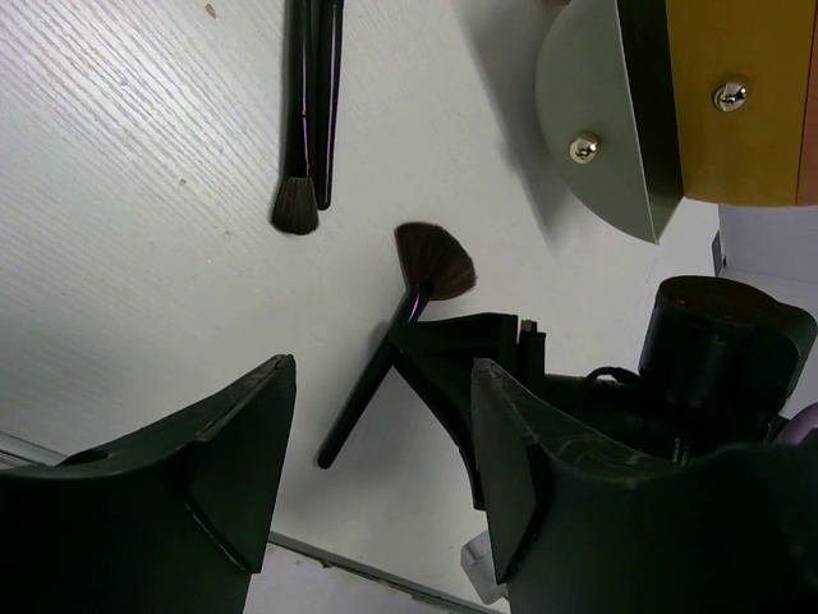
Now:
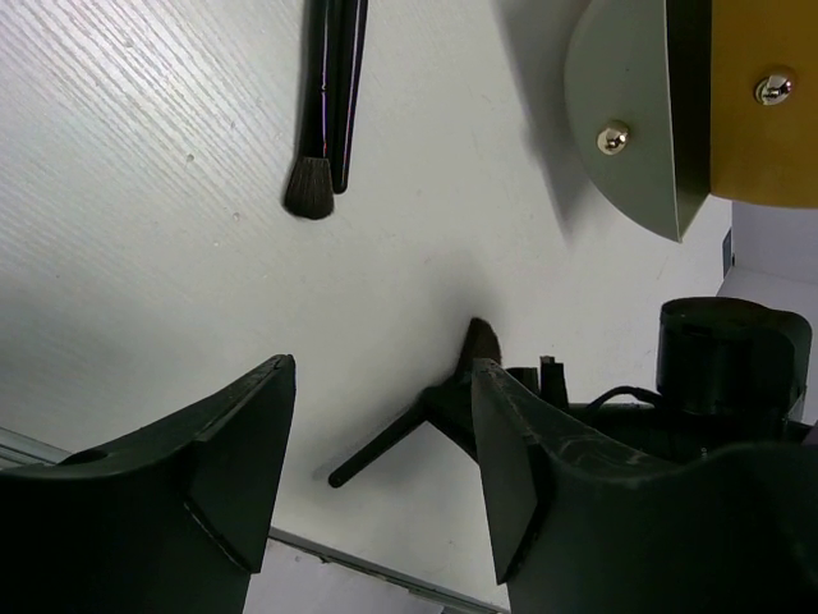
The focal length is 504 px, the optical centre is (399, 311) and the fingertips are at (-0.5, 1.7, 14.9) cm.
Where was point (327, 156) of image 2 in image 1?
[311, 176]
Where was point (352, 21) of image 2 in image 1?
[328, 52]
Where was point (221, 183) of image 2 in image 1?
[212, 204]
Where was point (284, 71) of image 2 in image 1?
[268, 100]
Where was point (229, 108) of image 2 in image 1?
[217, 135]
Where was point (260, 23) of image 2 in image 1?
[243, 58]
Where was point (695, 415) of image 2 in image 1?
[677, 404]
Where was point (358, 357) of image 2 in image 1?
[347, 363]
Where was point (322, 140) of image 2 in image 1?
[305, 161]
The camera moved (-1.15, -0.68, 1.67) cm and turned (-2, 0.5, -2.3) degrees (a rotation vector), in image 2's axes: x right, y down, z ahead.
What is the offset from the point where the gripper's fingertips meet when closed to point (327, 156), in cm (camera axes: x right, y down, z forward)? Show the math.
Match in image 1: (311, 176)
Lens distortion: small
Corrected for the turn = (311, 176) rotated by (2, -0.5, 2.3) degrees = (311, 153)
Parallax in x = 311 - 327 = -16 px
Pixels from centre = 311 - 399 = -88 px
Depth = (focal length * move right - pixels from centre * move ahead) / parallax = (504 * (-1.15) - (-88) * 1.67) / (-16) = (-579.6 - (-146.96)) / (-16) = -432.64 / (-16) = 27.0 cm
Right of the camera = (x - centre x) * depth / focal length = (327 - 399) * 27.0 / 504 = -3.9 cm
Down from the camera = (y - centre y) * depth / focal length = (156 - 311) * 27.0 / 504 = -8.3 cm
From the fingertips = (right, down, depth) - fingertips = (-3.9, -8.3, 27.0) - (-0.5, 1.7, 14.9) = (-3.4, -10.0, 12.1) cm
If I closed now, would that point be between the fingertips? no
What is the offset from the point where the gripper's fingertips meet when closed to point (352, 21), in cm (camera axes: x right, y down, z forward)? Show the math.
Match in image 1: (328, 52)
Lens distortion: small
Corrected for the turn = (328, 52) rotated by (2, -0.5, 2.3) degrees = (333, 26)
Parallax in x = 333 - 352 = -19 px
Pixels from centre = 333 - 399 = -66 px
Depth = (focal length * move right - pixels from centre * move ahead) / parallax = (504 * (-1.15) - (-66) * 1.67) / (-19) = (-579.6 - (-110.22)) / (-19) = -469.38 / (-19) = 24.7 cm
Right of the camera ≈ -2.3 cm
Down from the camera ≈ -14.4 cm
From the fingertips = (right, down, depth) - fingertips = (-2.3, -14.4, 24.7) - (-0.5, 1.7, 14.9) = (-1.8, -16.1, 9.8) cm
If I closed now, would that point be between the fingertips? no
